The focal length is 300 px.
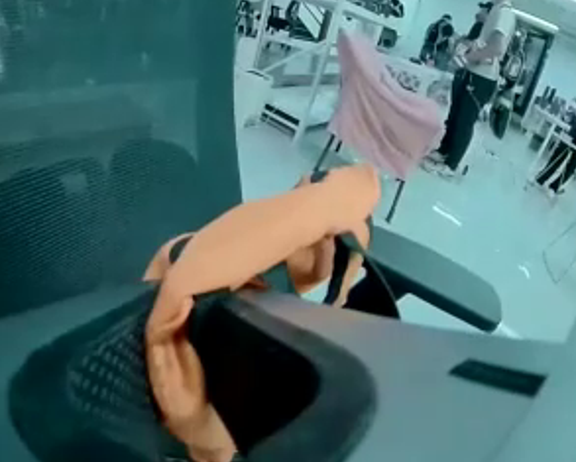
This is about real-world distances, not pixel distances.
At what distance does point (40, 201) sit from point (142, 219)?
11.3 cm

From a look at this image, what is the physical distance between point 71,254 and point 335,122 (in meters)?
1.610

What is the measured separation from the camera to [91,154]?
0.748ft

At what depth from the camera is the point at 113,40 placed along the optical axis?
0.207 metres

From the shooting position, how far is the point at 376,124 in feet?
5.088

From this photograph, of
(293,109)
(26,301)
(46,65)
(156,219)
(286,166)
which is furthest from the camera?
(293,109)

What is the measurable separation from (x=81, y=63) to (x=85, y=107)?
4.2cm

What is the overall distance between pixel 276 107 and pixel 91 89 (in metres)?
2.096

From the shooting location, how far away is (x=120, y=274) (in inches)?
11.34

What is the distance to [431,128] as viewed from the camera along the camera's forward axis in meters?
1.450

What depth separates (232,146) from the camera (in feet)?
1.282

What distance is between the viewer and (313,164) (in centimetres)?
201.9

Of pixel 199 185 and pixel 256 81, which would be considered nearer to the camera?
pixel 199 185

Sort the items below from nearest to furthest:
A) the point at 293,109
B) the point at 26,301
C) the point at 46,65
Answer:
the point at 46,65 → the point at 26,301 → the point at 293,109

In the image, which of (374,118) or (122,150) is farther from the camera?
(374,118)

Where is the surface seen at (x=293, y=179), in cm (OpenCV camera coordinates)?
(4.0, -29.4, 178.4)

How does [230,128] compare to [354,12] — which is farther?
[354,12]

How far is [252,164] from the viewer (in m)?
1.764

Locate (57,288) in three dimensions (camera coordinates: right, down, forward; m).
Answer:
(-0.205, 0.068, 0.231)

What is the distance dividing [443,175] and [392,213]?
1296 millimetres

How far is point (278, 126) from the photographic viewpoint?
2.217 m

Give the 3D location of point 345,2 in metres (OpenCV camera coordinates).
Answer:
(0.448, -1.332, 1.534)

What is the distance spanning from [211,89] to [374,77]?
132.7 cm
